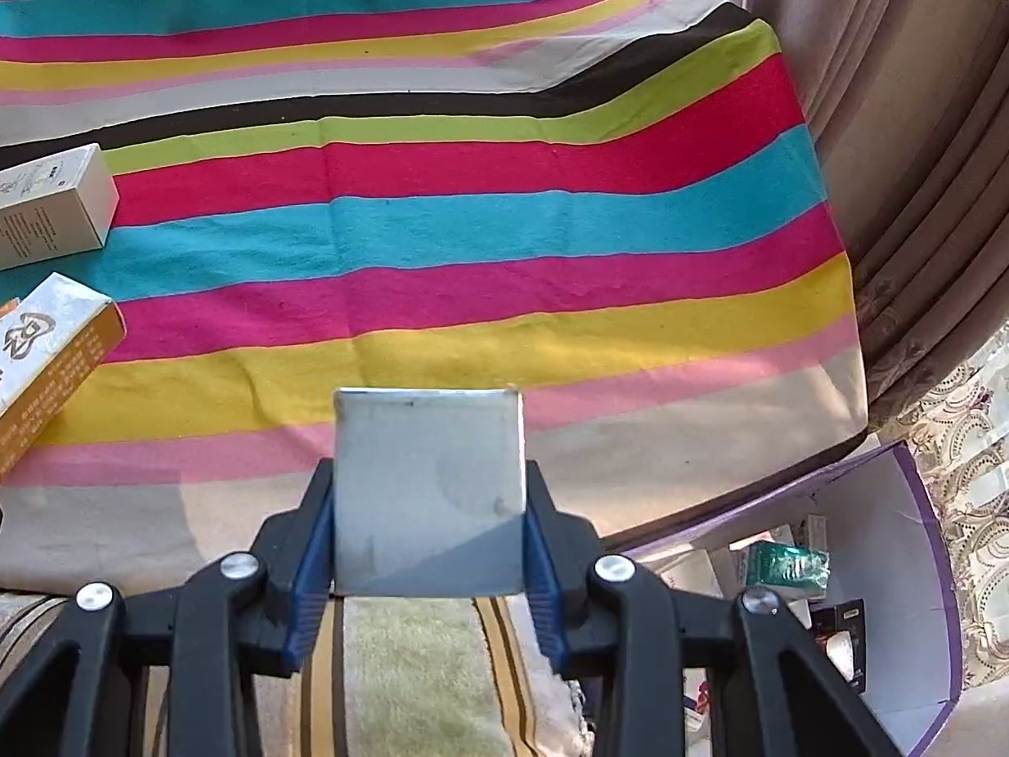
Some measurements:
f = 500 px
8 cm wide hole, the silver box pass or not
(Y/N)
Y

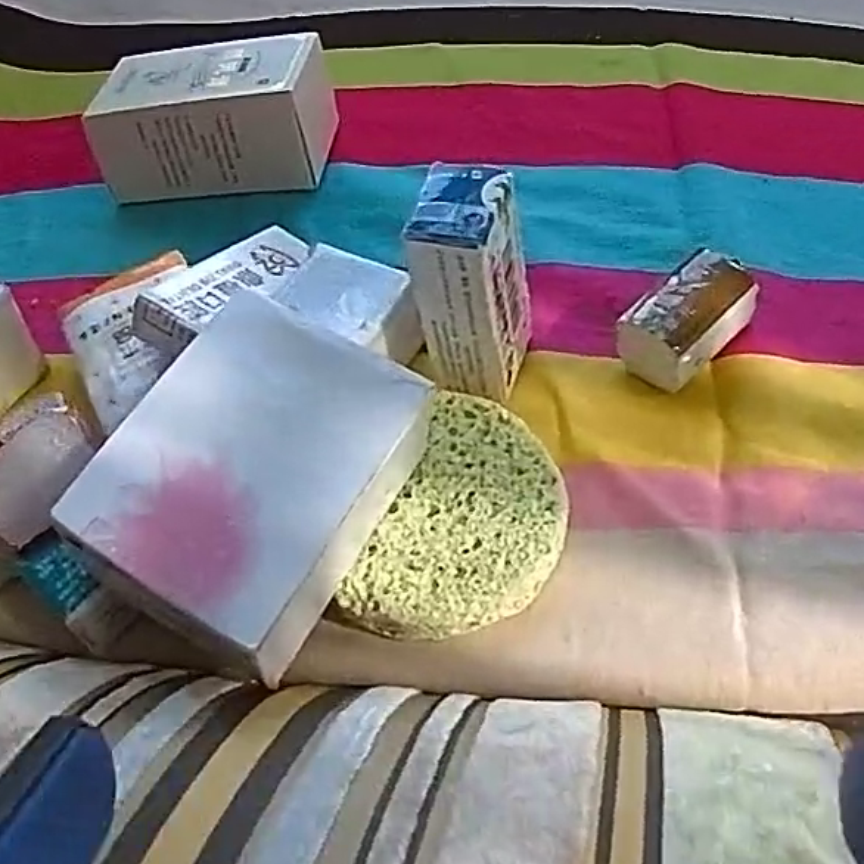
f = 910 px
1.8 cm wide hole, the small silver packet pass or not
(Y/N)
N

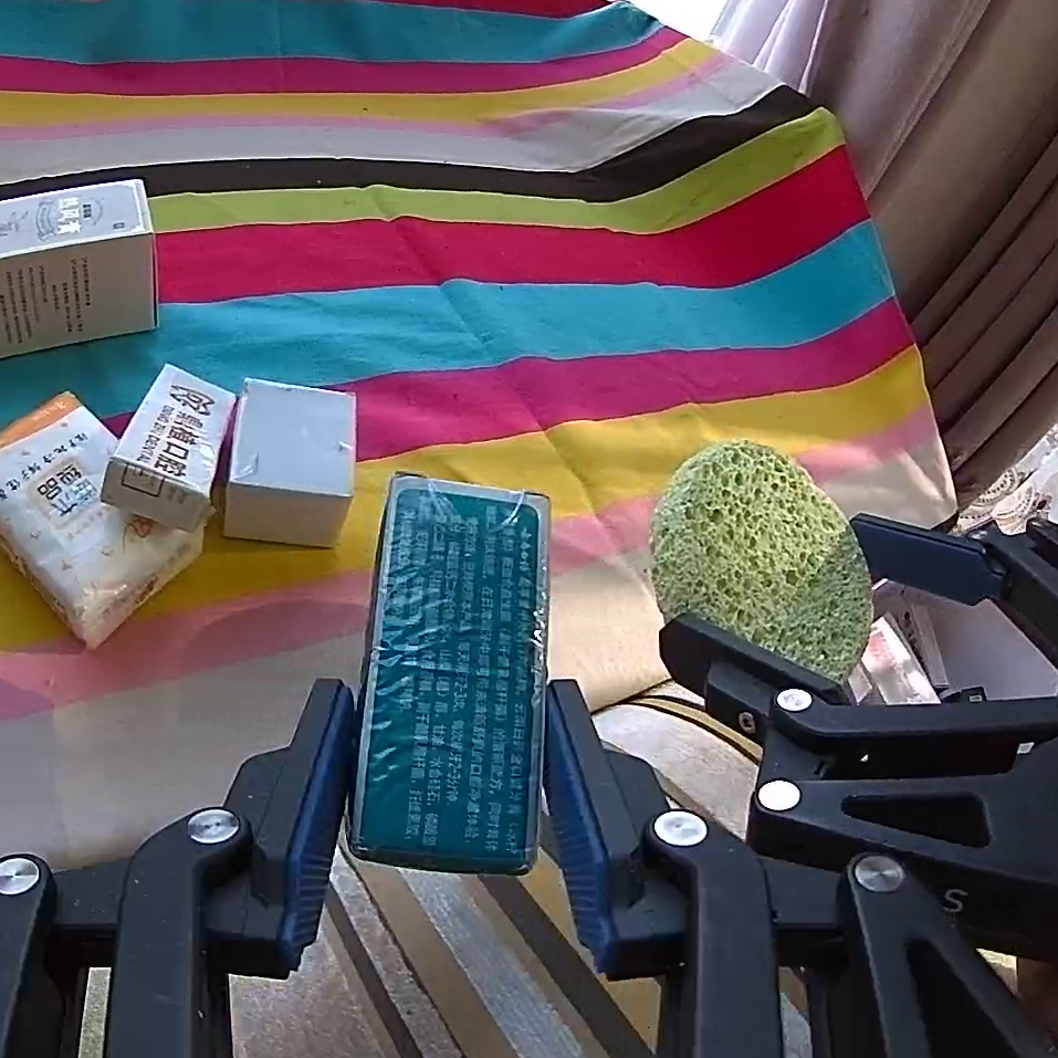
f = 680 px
2 cm wide hole, the teal box pass or not
(Y/N)
N

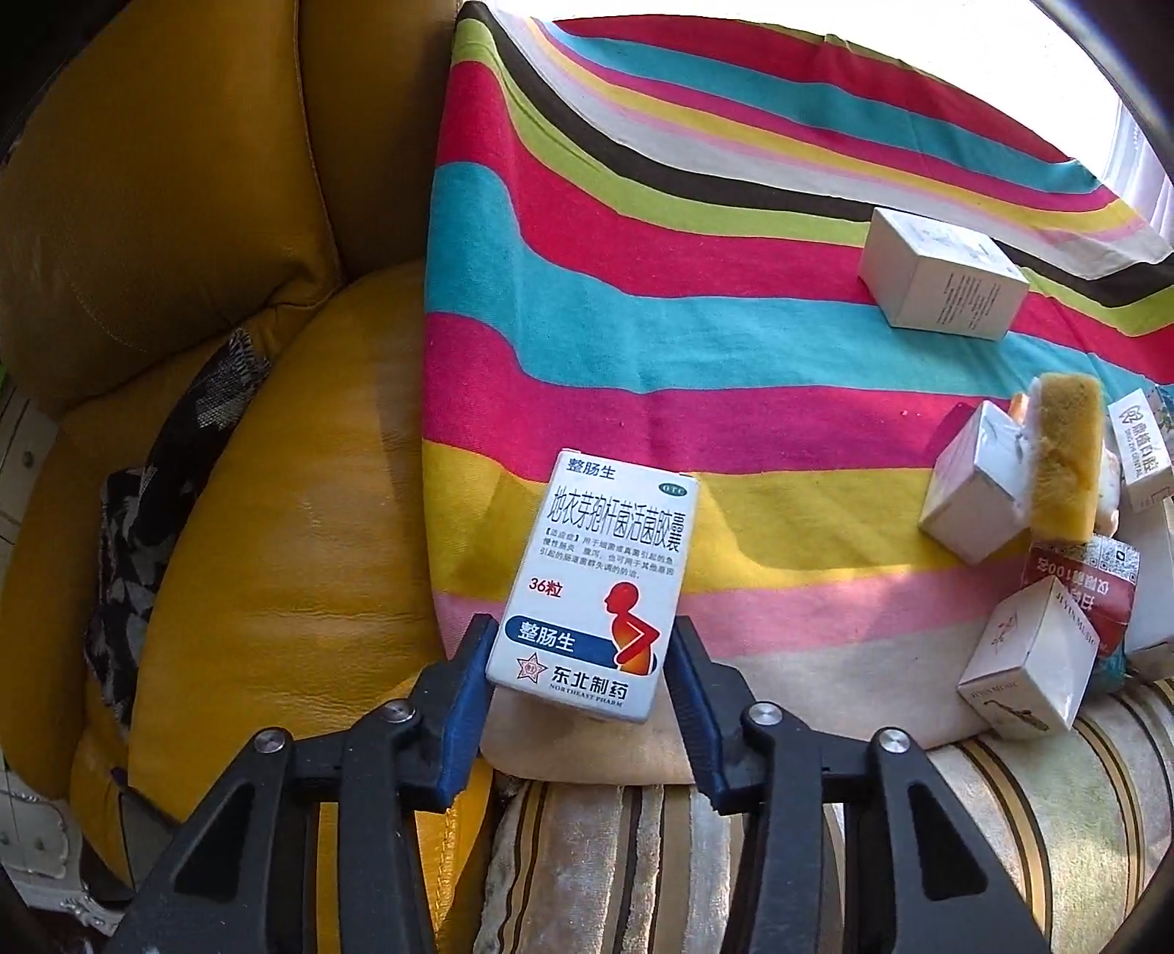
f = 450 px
7.8 cm wide hole, the medicine box pass or not
(Y/N)
Y

